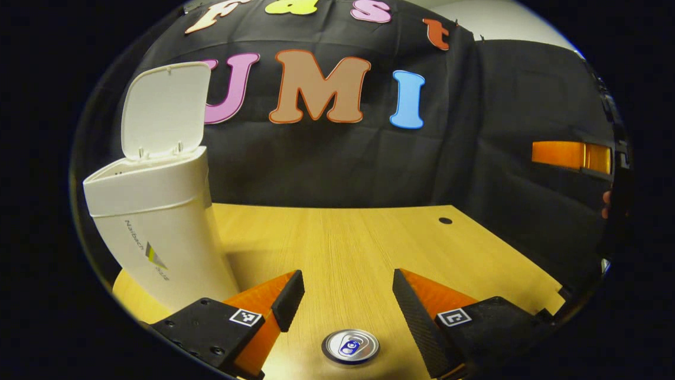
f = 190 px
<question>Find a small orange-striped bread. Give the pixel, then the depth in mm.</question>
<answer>This photo doesn't show any small orange-striped bread.</answer>
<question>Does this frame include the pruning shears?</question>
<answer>No.</answer>
